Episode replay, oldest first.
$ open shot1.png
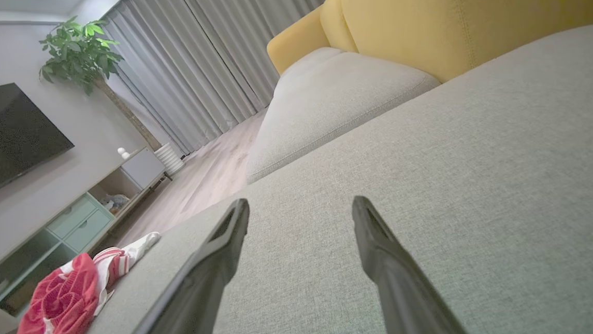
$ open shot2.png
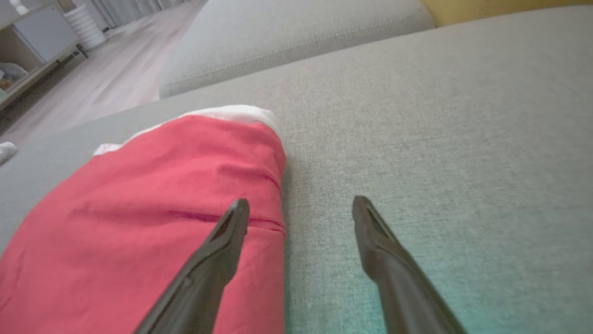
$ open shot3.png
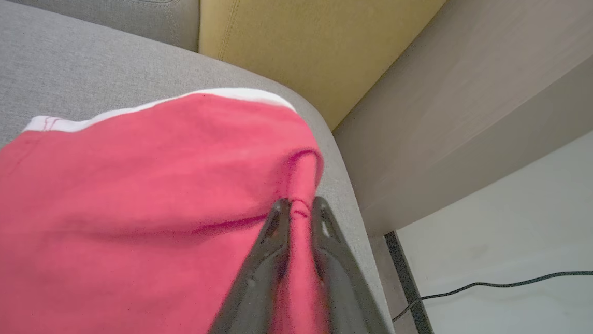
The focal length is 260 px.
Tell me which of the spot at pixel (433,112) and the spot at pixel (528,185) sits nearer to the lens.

The spot at pixel (433,112)

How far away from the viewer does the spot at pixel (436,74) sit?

41 cm

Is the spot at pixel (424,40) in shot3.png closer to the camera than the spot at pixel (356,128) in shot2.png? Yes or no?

No

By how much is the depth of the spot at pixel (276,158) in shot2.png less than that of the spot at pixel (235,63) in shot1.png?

350 cm

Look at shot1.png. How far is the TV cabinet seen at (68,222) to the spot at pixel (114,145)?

139 cm

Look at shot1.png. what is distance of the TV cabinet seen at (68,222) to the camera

189 cm

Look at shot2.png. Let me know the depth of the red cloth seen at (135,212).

12 cm

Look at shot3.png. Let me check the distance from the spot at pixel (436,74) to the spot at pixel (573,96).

17 cm

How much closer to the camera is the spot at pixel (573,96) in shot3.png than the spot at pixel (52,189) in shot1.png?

189 cm

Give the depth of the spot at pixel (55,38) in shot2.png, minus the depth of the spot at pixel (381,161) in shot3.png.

169 cm

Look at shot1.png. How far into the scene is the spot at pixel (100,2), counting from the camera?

330 cm

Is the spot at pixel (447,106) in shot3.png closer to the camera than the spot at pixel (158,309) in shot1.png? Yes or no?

No

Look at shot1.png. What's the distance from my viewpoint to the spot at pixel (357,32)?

133 cm

